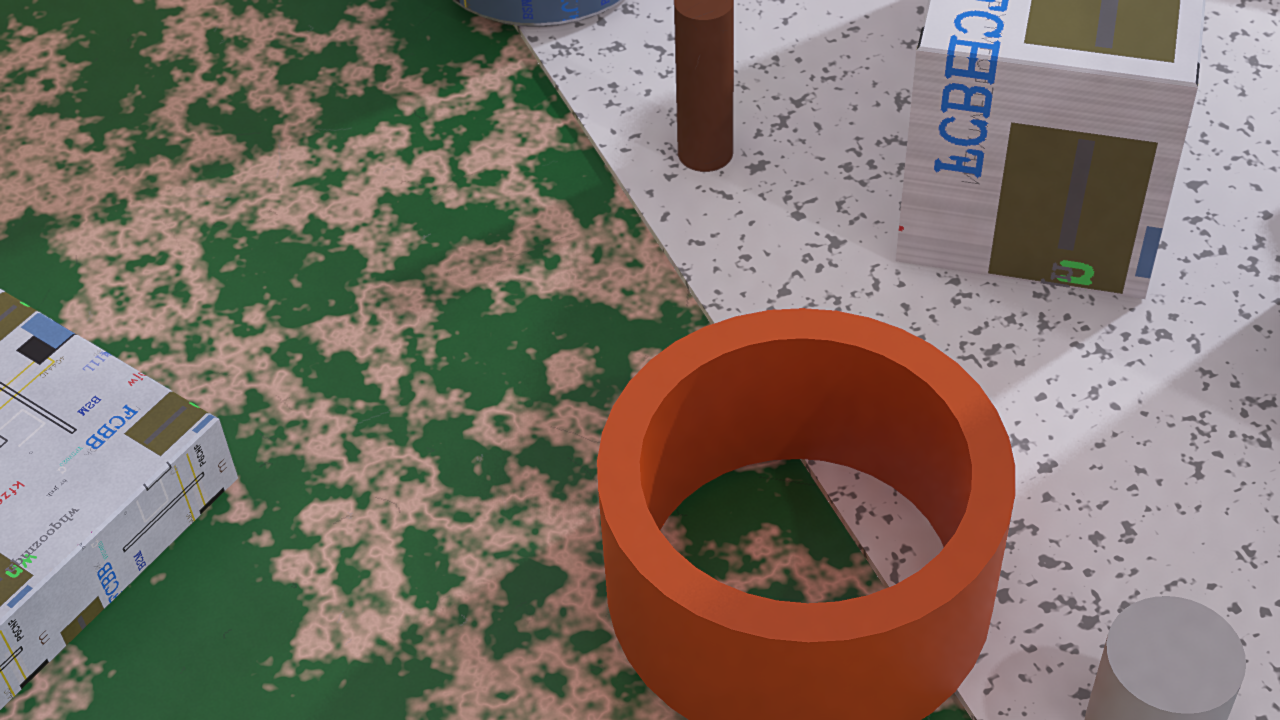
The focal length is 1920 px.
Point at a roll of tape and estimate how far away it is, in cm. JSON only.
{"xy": [817, 413], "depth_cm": 48.5}
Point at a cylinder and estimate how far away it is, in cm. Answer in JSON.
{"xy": [704, 82], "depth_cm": 54.4}
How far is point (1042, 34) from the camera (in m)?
0.49
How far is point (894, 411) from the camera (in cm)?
47.2
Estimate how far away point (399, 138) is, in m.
0.59
